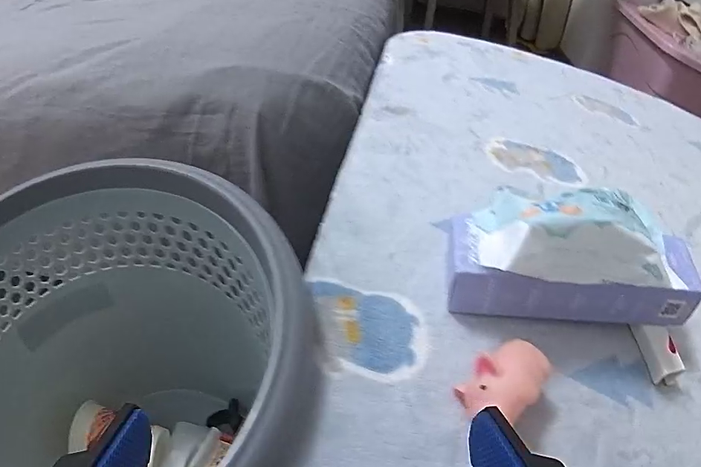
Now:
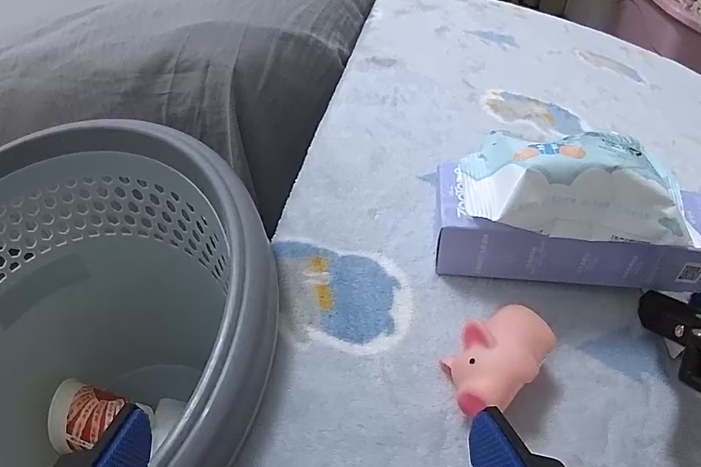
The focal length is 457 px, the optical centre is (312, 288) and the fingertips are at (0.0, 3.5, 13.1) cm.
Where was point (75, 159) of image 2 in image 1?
[110, 194]
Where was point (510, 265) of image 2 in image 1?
[512, 304]
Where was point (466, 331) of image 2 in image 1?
[477, 362]
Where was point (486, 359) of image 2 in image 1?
[495, 386]
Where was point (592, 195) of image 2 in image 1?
[585, 245]
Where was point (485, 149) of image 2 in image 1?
[494, 205]
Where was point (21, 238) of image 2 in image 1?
[52, 265]
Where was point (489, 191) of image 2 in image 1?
[498, 244]
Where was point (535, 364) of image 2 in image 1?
[535, 389]
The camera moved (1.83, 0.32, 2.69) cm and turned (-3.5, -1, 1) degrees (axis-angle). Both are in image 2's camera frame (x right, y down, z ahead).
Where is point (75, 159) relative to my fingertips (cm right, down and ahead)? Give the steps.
Match in image 1: (110, 194)
Lens distortion: too large to triangulate
Estimated depth ≈ 25.7 cm
Right of the camera ≈ -15.2 cm
Down from the camera ≈ -8.3 cm
Offset = (right, down, depth) − fingertips = (-15.2, -8.3, 25.7) − (0.0, 3.5, 13.1) = (-15.2, -11.8, 12.6) cm
Would closing now pinch that exact spot? no
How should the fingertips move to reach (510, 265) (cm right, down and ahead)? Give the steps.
Match in image 1: (512, 304)
Lens distortion: too large to triangulate
Estimated depth ≈ 18.9 cm
Right of the camera ≈ 8.8 cm
Down from the camera ≈ -1.0 cm
Offset = (right, down, depth) − fingertips = (8.8, -1.0, 18.9) − (0.0, 3.5, 13.1) = (8.8, -4.5, 5.8) cm
Would closing now pinch that exact spot? no
